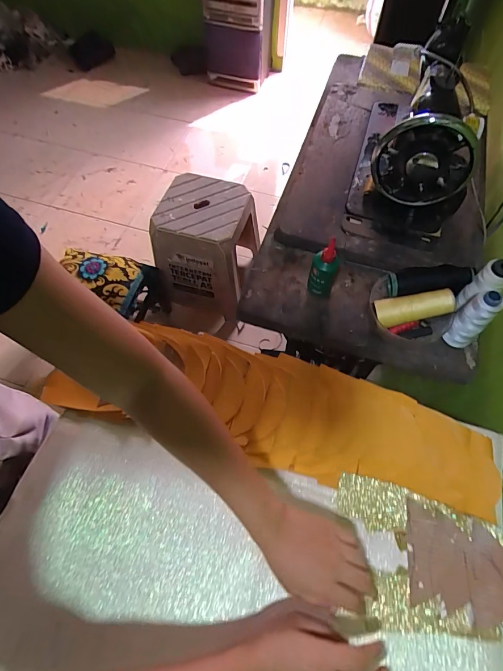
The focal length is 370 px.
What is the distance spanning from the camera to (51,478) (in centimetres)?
49.1

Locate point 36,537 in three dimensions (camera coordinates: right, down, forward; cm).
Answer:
(-26.5, 24.9, 45.9)

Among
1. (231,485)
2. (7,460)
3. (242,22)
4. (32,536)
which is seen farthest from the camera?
(242,22)

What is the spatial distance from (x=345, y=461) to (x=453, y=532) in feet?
0.486

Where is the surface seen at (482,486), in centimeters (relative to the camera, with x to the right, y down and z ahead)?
(29.4, 19.2, 47.4)

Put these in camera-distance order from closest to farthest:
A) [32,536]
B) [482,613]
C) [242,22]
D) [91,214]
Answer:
[482,613], [32,536], [91,214], [242,22]

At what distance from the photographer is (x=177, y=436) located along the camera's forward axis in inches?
14.28

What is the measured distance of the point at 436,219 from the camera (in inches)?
25.16

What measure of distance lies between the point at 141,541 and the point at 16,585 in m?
0.144

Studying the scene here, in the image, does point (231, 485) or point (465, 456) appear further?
point (465, 456)

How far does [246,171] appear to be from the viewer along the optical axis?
78.53 inches

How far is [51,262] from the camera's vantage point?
0.278 m

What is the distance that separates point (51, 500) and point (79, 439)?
0.081 meters

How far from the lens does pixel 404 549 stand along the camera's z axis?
1.505 ft

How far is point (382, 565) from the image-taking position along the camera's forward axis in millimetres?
454

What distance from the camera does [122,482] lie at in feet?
1.626

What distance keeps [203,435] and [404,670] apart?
13.40 inches

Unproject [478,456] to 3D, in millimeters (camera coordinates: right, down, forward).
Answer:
(298, 159, 488)

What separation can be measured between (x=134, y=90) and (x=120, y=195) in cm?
104.8

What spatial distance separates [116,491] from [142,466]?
4.4 centimetres

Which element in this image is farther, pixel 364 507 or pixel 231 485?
pixel 364 507

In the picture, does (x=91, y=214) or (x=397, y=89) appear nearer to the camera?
(x=397, y=89)

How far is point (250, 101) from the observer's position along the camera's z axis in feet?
7.888
